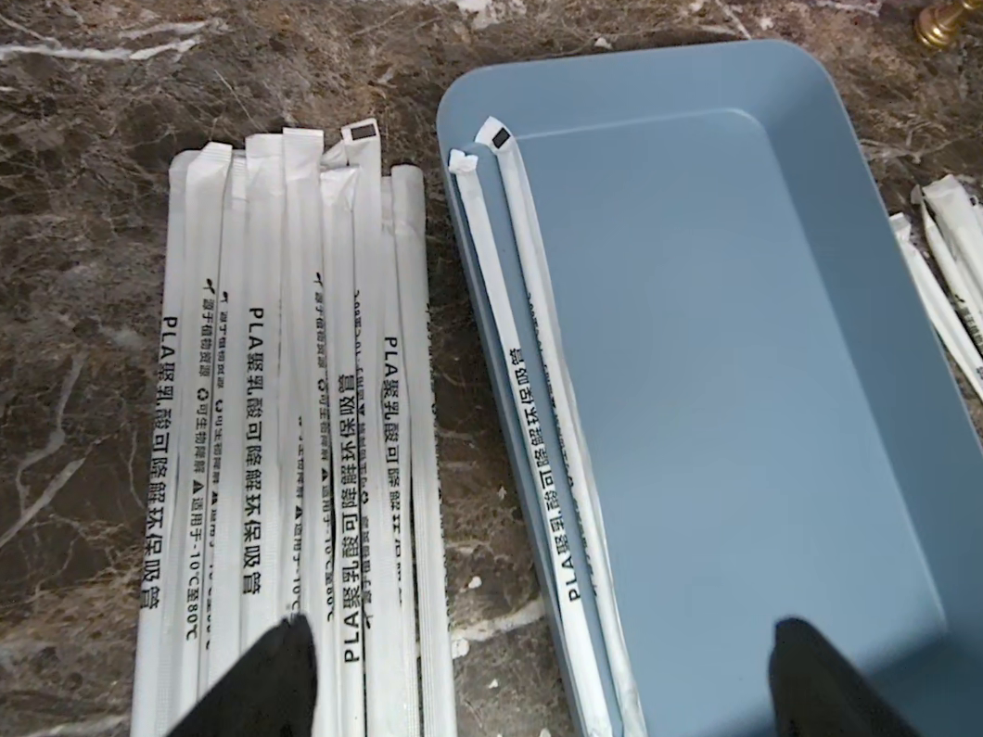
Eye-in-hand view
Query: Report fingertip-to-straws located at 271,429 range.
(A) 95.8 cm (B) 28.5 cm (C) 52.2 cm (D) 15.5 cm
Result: (D) 15.5 cm
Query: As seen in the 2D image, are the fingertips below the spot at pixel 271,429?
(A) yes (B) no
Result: (A) yes
